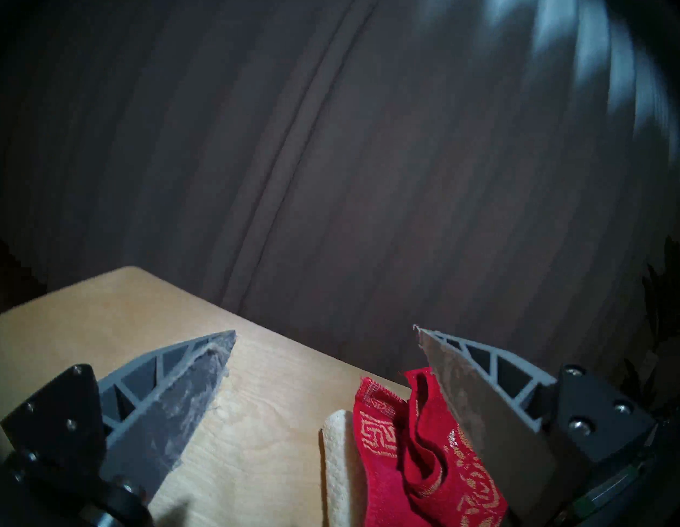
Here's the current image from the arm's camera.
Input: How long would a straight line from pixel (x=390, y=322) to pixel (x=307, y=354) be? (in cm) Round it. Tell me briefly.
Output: Close to 64 centimetres.
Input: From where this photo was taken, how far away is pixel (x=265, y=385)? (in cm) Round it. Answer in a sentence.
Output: It's 32 centimetres away.
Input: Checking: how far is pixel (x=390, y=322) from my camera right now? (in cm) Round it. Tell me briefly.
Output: Approximately 101 centimetres.
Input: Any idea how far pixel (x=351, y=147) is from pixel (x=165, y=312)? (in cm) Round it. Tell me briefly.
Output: 78 centimetres or so.
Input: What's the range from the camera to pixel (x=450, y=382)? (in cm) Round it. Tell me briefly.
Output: 9 centimetres, roughly.
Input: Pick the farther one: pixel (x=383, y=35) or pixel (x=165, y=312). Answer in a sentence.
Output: Pixel (x=383, y=35) is the more distant one.
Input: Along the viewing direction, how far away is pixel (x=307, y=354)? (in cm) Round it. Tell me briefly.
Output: 42 centimetres from the camera.
